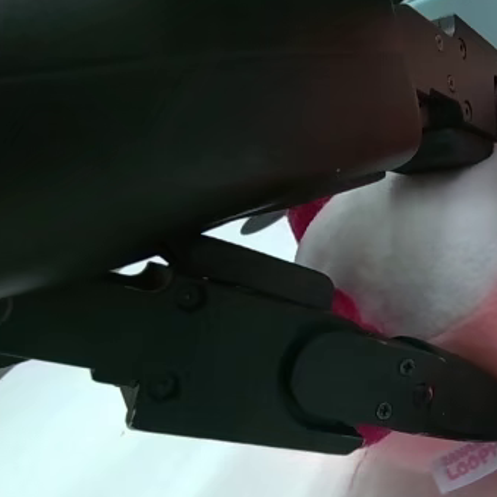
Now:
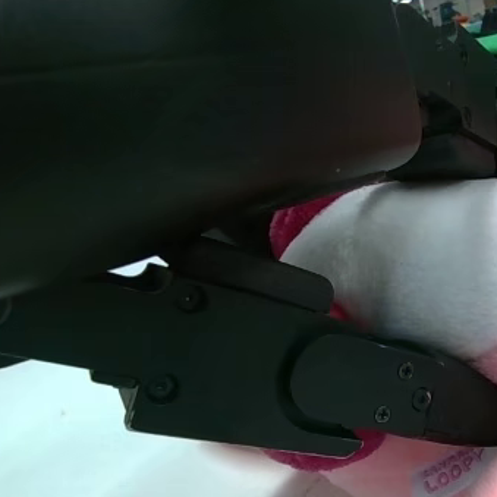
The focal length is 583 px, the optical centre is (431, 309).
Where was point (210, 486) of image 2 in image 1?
[273, 479]
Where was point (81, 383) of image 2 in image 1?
hidden
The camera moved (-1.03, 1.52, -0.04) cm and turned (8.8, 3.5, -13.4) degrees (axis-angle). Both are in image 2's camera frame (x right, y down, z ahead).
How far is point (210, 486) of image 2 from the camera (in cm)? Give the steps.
Same point in image 1: (273, 479)
Lens distortion: small
Corrected for the turn = (273, 479) rotated by (-8.8, -3.5, 13.4) degrees = (175, 536)
Shift in y = 536 − 486 = 50 px
Pixels from centre = 536 − 309 = 227 px
Depth = (focal length × move down − pixels from centre × move ahead) ÷ shift = (583 × 1.52 − 227 × (-0.04)) ÷ 50 = (886.16 − (-9.08)) ÷ 50 = 895.24 ÷ 50 = 17.9 cm
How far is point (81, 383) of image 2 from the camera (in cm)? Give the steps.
Same point in image 1: hidden, so can't triangulate
Estimated depth ≈ 28.1 cm
